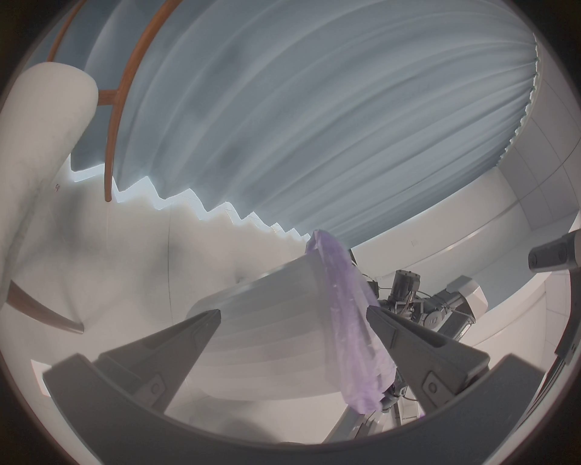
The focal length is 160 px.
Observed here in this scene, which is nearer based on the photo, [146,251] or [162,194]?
[146,251]

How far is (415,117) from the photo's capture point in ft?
1.480

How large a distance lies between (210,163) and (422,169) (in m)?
1.221

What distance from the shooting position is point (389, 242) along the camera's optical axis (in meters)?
1.869

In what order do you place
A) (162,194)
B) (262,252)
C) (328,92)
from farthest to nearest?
1. (262,252)
2. (162,194)
3. (328,92)

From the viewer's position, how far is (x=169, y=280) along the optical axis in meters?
0.433

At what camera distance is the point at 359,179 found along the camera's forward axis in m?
0.792

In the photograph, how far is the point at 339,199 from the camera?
0.933m

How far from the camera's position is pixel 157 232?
0.461 meters

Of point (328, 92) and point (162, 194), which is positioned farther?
point (162, 194)

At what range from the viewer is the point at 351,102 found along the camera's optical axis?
43.9 centimetres

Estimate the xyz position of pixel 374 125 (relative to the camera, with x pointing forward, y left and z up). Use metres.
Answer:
(0.472, -0.313, 0.403)

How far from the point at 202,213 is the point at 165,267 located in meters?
0.310

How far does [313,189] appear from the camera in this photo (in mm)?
785

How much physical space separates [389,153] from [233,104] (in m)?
0.713

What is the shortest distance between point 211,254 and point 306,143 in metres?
0.598

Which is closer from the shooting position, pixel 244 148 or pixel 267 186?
pixel 244 148

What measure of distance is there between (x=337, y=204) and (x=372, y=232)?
106.3 centimetres

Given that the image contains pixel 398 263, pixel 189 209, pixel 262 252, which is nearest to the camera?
pixel 189 209

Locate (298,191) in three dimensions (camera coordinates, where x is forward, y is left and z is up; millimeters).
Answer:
(796, -40, 211)

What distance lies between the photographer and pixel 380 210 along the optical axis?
4.017ft

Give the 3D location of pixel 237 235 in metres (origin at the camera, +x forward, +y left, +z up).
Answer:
(0.788, 0.274, -0.013)

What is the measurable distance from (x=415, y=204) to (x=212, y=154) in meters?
1.730
